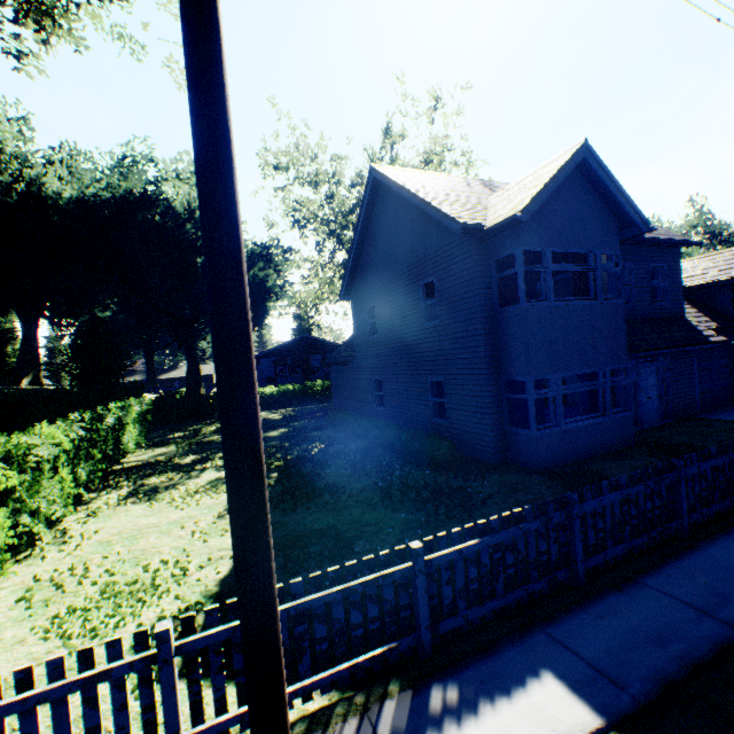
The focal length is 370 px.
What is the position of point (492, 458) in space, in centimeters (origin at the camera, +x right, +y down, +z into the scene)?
(369, 268, 1077)

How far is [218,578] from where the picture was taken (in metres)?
6.14

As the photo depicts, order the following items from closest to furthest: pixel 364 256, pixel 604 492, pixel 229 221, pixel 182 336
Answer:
pixel 229 221 → pixel 604 492 → pixel 364 256 → pixel 182 336

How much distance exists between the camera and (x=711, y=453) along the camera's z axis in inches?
257

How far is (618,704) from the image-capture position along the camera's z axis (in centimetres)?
332

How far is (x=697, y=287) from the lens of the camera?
16.8 metres

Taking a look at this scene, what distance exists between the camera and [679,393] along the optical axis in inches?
569

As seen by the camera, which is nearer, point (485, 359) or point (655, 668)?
point (655, 668)

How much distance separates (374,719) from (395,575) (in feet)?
3.89

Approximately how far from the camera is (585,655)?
3873mm

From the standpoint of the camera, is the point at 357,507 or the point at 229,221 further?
the point at 357,507

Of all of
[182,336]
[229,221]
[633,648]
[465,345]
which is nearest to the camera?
[229,221]

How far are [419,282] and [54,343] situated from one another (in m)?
83.8

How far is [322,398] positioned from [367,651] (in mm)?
29194

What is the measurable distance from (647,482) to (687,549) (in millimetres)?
1097

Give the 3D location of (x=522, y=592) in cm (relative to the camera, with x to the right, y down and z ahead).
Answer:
(199, 289, 471)

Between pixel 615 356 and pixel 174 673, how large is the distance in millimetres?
12657

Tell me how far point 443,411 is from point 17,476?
37.6 feet

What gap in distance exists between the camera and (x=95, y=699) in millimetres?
2986

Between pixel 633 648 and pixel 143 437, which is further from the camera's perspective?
pixel 143 437

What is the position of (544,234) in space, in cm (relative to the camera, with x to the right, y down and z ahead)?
(491, -367, 1018)

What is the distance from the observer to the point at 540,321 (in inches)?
396

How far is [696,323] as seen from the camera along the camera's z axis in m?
14.3
